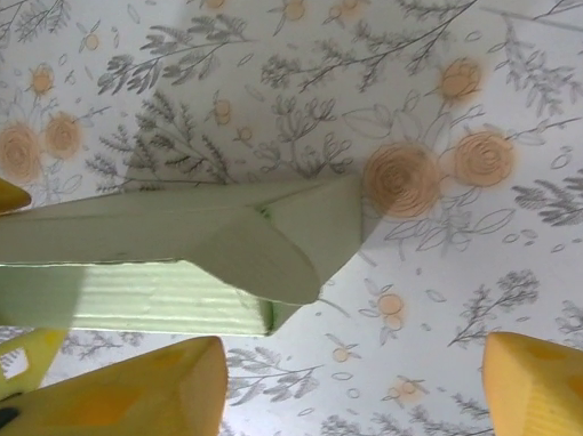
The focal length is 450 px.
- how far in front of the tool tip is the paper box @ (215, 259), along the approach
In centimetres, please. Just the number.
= 2.3
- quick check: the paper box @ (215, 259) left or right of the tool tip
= left
